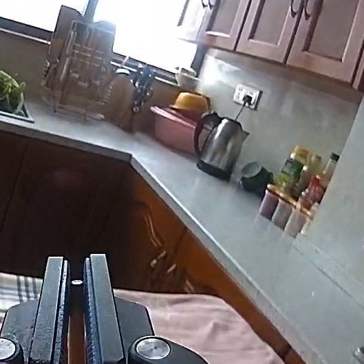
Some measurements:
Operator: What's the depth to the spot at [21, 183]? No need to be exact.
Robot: Depth: 134 centimeters.
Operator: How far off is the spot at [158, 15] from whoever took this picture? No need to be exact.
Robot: I'd say 210 centimeters.
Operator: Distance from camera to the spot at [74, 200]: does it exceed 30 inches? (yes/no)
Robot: yes
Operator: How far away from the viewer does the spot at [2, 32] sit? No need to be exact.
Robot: The depth is 160 centimeters.
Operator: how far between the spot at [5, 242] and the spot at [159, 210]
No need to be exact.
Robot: That's roughly 59 centimeters.
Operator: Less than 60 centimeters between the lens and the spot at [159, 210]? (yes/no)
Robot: no
